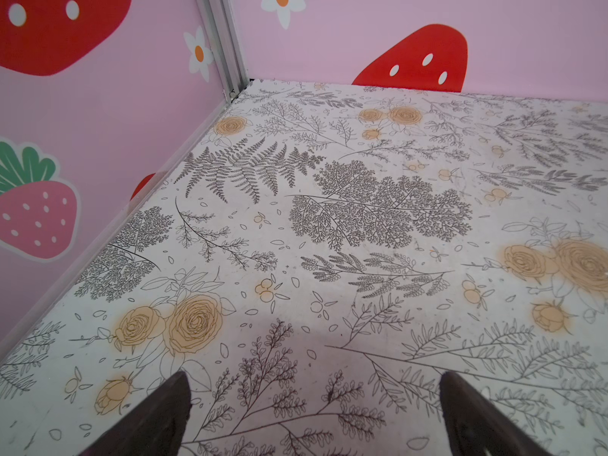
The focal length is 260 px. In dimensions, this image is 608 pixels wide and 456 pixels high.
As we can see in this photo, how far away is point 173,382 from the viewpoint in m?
0.087

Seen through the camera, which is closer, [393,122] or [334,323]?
[334,323]

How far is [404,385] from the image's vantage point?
143 millimetres

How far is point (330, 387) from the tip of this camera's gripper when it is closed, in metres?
0.065

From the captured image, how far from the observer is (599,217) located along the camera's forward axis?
18.6 centimetres

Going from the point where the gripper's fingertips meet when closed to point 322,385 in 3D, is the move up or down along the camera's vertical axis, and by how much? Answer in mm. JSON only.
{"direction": "down", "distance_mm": 35}

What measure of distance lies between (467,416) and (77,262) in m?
0.333

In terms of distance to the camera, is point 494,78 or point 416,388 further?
point 494,78

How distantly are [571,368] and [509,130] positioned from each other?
0.232m

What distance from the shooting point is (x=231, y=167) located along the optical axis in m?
0.280

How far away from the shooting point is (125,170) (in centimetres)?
31.8

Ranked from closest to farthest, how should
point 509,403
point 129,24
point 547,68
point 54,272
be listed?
point 509,403
point 54,272
point 547,68
point 129,24

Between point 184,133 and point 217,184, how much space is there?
0.143m

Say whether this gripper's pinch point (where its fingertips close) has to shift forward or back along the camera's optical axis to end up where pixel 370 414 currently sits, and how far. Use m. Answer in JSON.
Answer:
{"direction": "forward", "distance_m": 0.042}

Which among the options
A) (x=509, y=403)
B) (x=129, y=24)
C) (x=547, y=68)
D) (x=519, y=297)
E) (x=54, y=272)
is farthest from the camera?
(x=129, y=24)

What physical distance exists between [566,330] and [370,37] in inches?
13.68

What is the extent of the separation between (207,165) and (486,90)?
0.359 meters

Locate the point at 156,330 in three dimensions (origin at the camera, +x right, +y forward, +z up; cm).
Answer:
(-10.2, 18.4, -6.7)

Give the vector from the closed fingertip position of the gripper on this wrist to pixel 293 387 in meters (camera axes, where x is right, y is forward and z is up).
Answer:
(-0.013, 0.057, -0.037)

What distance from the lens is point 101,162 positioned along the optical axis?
1.000 ft

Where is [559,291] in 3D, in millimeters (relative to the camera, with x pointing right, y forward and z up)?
(172, 159, -40)

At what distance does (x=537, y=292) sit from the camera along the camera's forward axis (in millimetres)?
161

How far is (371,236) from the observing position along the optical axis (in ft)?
0.680

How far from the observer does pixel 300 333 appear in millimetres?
169

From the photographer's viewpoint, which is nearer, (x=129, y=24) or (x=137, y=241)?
(x=137, y=241)

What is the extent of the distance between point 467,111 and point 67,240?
0.455m

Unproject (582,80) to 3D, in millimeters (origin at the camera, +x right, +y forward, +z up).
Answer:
(319, 273, 158)
